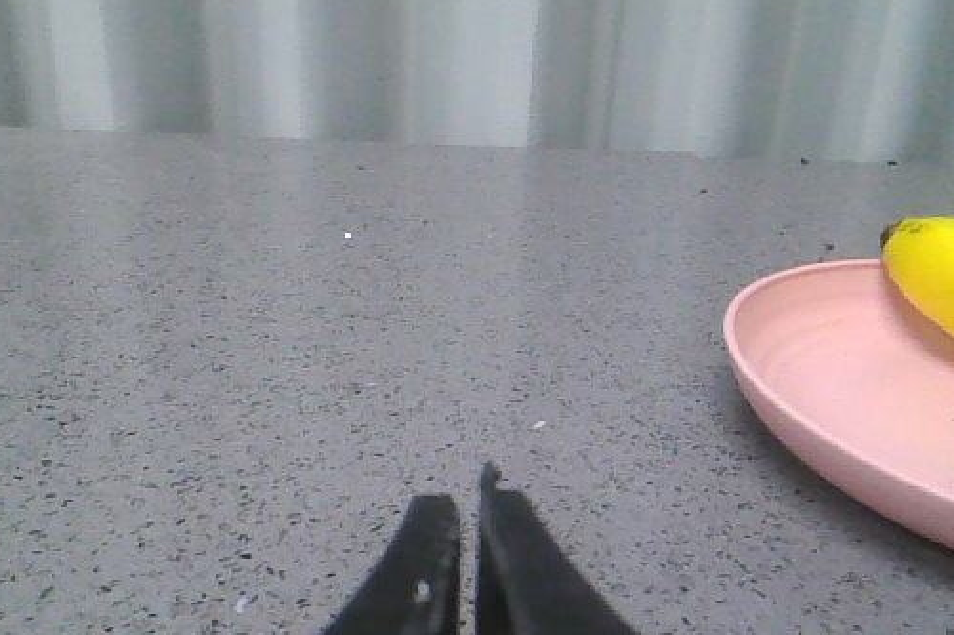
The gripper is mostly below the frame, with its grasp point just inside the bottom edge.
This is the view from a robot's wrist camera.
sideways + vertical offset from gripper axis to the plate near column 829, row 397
12.8 centimeters right, 6.2 centimeters down

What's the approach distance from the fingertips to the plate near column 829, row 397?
19.9 centimeters

